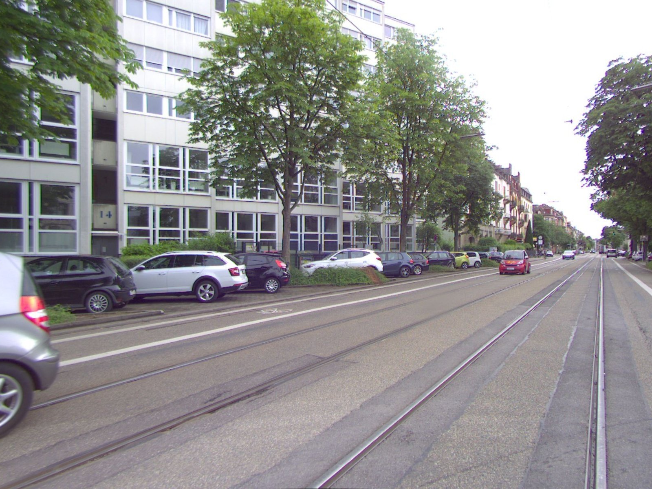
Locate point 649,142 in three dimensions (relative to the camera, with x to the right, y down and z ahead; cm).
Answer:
(2087, -629, 2596)

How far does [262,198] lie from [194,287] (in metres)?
18.7

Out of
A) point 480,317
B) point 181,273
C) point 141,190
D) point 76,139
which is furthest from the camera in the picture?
point 141,190

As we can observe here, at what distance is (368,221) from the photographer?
36.4 m

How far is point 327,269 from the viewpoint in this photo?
17846 mm

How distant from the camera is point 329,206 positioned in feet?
109

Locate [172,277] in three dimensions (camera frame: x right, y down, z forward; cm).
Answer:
(-458, 94, 1193)

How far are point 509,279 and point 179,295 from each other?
1381 cm

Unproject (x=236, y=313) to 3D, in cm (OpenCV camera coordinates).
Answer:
(-206, 152, 922)

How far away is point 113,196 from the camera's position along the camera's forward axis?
92.4ft

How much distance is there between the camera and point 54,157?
16560mm

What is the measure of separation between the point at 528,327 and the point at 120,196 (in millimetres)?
23491

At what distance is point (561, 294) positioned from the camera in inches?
480

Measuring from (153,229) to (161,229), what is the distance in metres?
5.26

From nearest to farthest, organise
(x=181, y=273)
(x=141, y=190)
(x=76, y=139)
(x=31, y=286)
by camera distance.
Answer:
(x=31, y=286), (x=181, y=273), (x=76, y=139), (x=141, y=190)

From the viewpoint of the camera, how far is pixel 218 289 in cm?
1349

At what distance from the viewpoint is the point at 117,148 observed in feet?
78.5

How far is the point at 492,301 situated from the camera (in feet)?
34.9

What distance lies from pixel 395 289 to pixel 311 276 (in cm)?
477

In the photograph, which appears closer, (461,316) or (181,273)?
(461,316)

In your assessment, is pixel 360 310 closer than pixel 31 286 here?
No

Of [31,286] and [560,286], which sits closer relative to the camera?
[31,286]

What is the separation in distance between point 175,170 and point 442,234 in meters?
41.3
